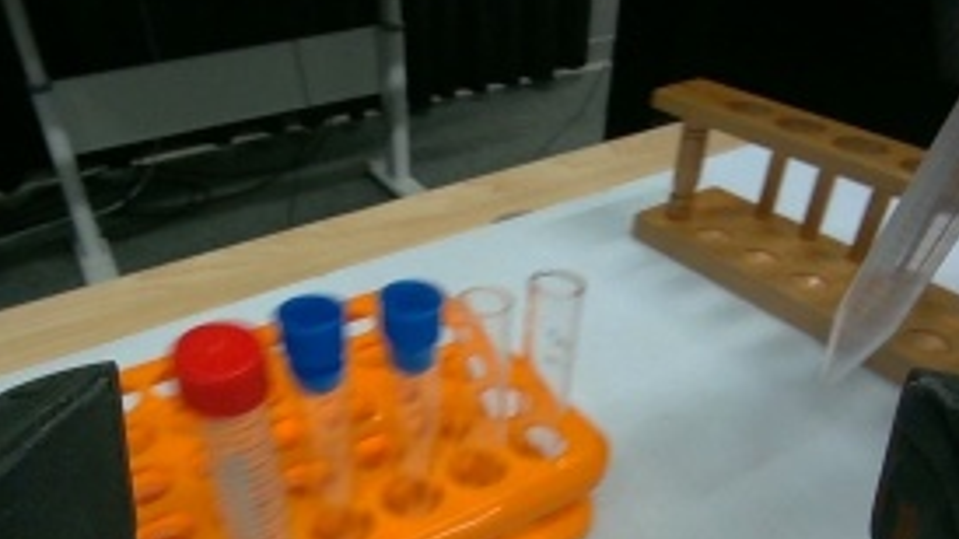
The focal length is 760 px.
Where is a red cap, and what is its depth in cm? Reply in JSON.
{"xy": [215, 351], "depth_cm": 15.9}
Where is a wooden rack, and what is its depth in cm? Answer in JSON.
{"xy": [761, 253], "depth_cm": 39.7}
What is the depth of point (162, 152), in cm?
207.6
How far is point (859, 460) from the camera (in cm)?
29.6
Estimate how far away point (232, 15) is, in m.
1.816
